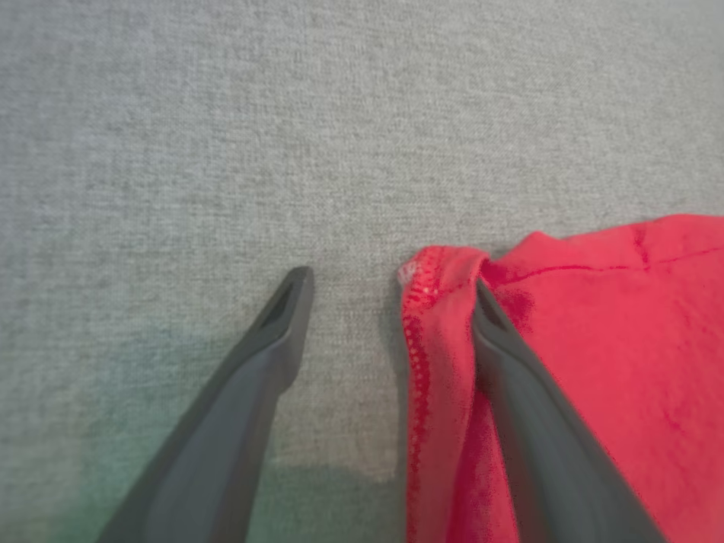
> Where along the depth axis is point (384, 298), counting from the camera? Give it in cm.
10.1 cm
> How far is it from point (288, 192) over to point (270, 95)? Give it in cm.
3.0 cm
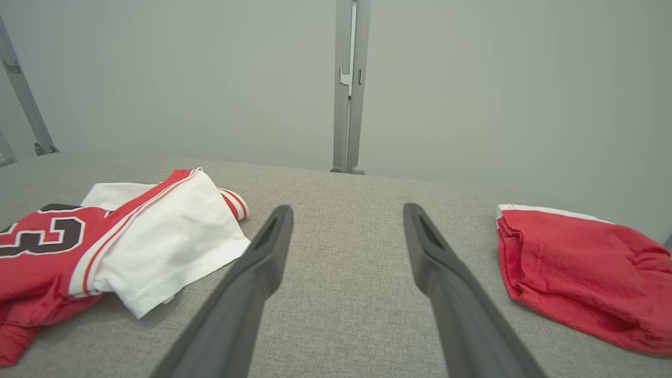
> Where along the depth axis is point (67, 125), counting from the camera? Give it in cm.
87.4 cm
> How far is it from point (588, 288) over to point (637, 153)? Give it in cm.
72.0 cm
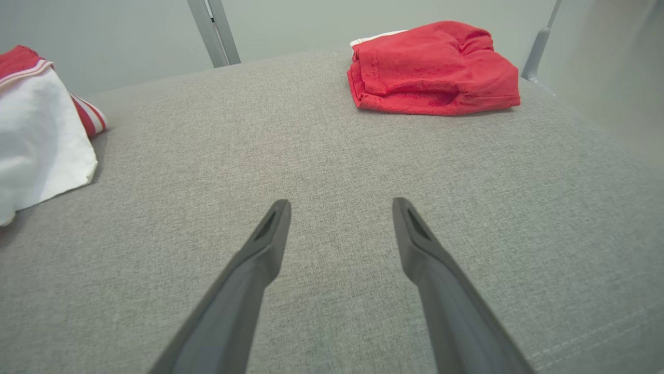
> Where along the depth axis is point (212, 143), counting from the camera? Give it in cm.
24.1 cm
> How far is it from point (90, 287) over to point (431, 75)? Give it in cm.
32.2 cm
